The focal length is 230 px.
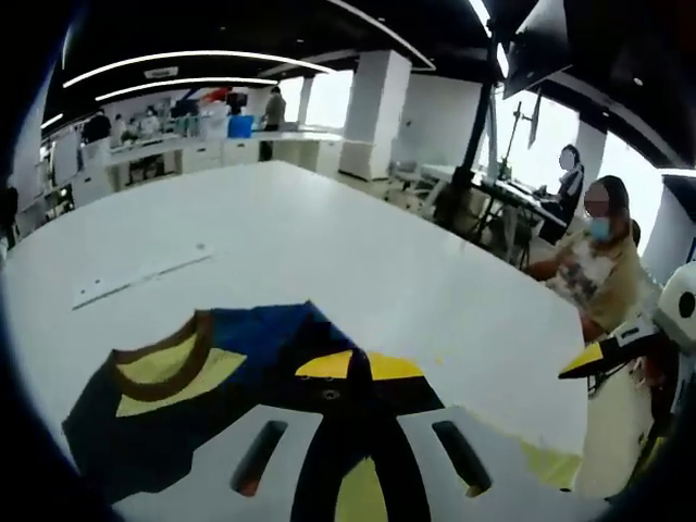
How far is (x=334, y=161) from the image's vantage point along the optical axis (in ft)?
9.526

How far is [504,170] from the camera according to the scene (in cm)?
131.5

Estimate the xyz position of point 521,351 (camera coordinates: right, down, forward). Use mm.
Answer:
(219, 126, 233)

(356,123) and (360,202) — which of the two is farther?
(356,123)

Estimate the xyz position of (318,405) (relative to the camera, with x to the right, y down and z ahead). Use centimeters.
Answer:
(-1.4, 5.2, 6.9)

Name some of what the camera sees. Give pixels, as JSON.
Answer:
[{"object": "thin white strip", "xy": [140, 277]}, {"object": "brown-and-yellow collar", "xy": [163, 364]}]

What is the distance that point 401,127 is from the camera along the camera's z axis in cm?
438.0

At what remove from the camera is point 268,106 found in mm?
3518

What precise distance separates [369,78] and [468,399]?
15.145ft

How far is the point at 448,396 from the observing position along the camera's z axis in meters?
0.178

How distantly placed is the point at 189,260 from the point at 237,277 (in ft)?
0.299

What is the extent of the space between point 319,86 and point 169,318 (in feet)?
20.677

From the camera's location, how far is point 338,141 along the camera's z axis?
2.789 meters

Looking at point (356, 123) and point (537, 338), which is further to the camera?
point (356, 123)

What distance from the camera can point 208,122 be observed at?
1516mm

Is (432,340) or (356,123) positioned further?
(356,123)

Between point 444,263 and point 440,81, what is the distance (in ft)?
16.867

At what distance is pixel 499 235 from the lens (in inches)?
72.63
